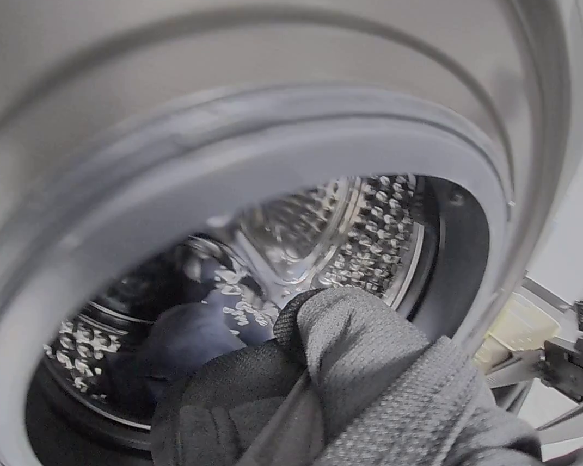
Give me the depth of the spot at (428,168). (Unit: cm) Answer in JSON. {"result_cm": 8.0}
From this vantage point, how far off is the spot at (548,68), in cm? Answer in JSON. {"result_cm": 9.1}
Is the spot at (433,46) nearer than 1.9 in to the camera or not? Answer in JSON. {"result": false}
